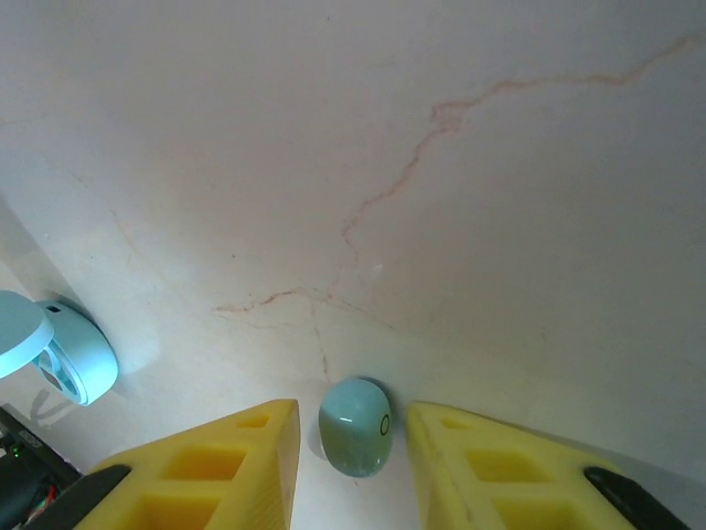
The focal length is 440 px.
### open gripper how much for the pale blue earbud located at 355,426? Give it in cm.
roughly 1.5 cm

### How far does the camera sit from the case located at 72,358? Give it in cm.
roughly 16.6 cm

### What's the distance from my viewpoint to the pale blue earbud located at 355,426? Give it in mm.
roughly 84 mm

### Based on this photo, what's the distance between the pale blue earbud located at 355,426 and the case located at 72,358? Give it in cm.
roughly 13.6 cm

